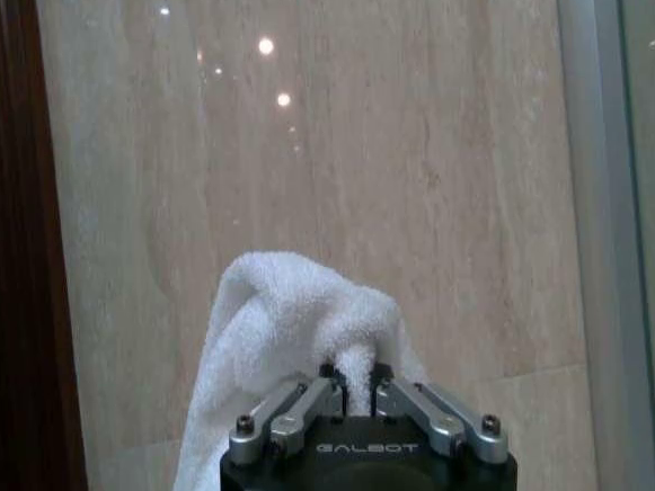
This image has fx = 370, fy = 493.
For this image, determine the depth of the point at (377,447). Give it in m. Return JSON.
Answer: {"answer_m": 0.120}
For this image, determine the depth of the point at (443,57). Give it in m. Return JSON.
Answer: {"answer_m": 0.332}
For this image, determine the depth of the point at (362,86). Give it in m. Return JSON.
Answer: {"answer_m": 0.331}
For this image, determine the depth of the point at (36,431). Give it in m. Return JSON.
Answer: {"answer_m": 0.312}
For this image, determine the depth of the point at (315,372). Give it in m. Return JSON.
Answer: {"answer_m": 0.184}
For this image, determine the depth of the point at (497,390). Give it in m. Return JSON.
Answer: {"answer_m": 0.326}
